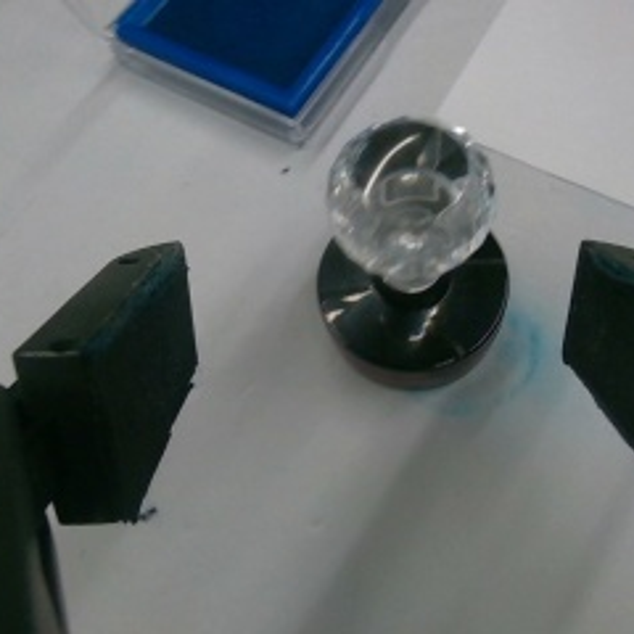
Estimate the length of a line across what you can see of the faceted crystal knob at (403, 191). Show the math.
Actual span: about 3.5 cm
Edge pixels: (356, 137), (463, 260)
Span in the image = sqrt((463 - 356)^2 + (260 - 137)^2) = 163 px
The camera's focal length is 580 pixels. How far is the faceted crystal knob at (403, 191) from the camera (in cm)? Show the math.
Distance from the camera = focal length * actual span / span in the image = 580 * 3.5 / 163 = 12.5 cm
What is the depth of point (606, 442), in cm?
15.9
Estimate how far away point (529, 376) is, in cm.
16.7
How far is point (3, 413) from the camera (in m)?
0.071
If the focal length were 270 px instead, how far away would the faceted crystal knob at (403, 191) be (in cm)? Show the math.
Distance from the camera = focal length * actual span / span in the image = 270 * 3.5 / 163 = 5.8 cm
